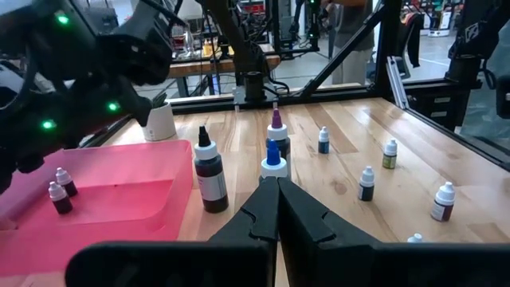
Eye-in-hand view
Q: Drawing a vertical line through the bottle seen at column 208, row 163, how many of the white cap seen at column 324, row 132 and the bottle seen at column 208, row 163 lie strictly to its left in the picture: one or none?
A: none
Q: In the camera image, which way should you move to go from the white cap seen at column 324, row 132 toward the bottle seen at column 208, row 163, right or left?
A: left
